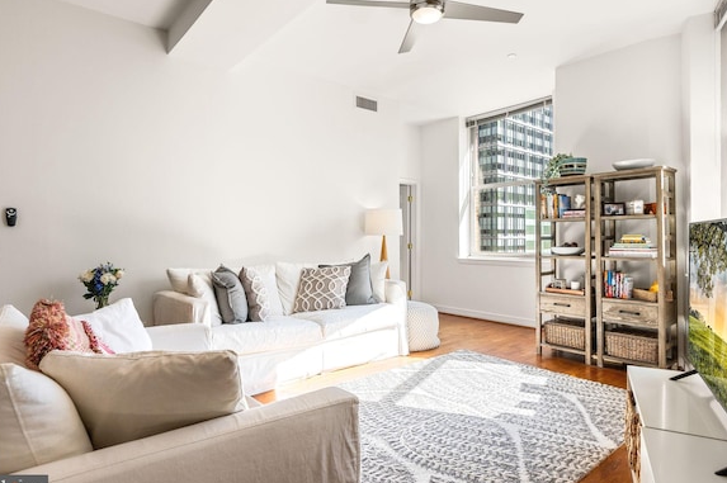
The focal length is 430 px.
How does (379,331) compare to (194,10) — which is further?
(379,331)

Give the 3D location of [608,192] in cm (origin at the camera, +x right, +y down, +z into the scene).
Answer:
(225, -46, 389)

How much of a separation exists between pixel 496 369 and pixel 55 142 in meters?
3.87

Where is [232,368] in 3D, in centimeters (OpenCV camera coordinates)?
(-34, 33, 111)

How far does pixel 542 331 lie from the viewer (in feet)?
13.6

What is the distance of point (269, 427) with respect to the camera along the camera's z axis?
1.12 meters

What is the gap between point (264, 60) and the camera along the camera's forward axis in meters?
4.16

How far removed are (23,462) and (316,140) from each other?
166 inches

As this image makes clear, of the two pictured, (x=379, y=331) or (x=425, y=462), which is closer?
(x=425, y=462)

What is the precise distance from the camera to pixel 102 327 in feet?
5.94

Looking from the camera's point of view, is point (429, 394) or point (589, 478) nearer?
point (589, 478)

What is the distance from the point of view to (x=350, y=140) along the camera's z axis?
512cm

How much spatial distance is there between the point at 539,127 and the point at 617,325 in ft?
8.75

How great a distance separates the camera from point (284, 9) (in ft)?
9.26

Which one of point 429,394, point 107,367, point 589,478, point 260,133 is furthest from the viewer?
point 260,133

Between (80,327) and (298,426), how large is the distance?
89cm

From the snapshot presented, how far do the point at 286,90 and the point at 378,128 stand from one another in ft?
4.50

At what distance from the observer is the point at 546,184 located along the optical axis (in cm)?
404

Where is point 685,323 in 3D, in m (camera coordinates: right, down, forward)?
(2.60, 0.66, 3.43)

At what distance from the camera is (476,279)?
575cm

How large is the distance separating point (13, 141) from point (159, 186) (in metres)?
1.00

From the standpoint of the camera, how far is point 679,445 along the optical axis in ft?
4.85

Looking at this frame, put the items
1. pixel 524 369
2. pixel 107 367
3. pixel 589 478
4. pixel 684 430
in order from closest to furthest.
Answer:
pixel 107 367, pixel 684 430, pixel 589 478, pixel 524 369
